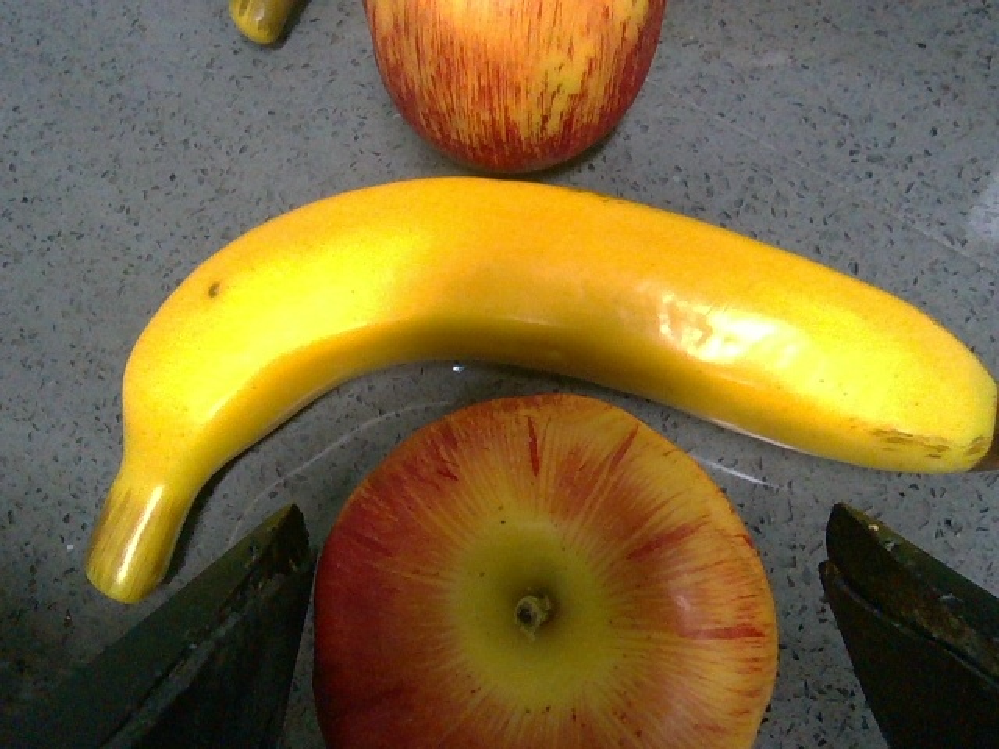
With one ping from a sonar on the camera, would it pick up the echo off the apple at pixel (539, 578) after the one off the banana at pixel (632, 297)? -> No.
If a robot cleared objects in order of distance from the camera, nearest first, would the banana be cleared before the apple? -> No.
